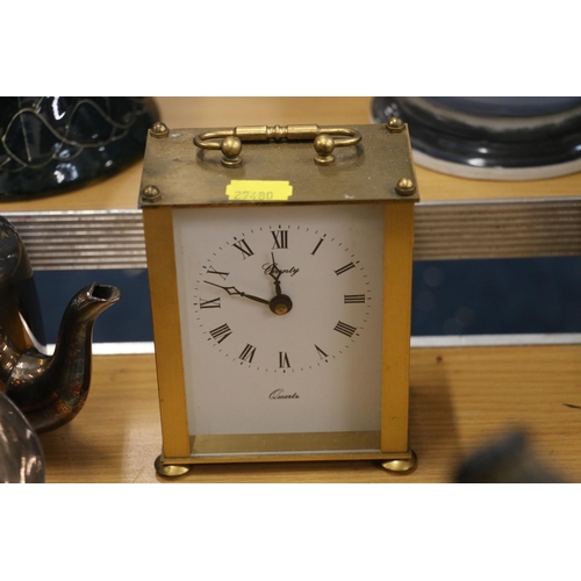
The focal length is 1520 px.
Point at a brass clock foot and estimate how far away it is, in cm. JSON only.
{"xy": [401, 465], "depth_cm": 69.0}
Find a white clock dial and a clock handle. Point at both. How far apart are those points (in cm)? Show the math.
White clock dial: at (281, 316), depth ≈ 66.8 cm
Clock handle: at (277, 135), depth ≈ 66.4 cm
Offset across the image ≈ 7.9 cm
Depth offset = 66.8 - 66.4 = 0.4 cm
Straight-line distance = sqrt(offset across the image^2 + depth offset^2) = sqrt(7.9^2 + 0.4^2) = 7.9 cm
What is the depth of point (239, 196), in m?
0.634
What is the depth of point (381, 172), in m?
0.646
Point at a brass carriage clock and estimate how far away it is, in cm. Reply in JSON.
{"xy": [280, 293], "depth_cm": 66.1}
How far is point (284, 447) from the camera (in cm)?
69.1
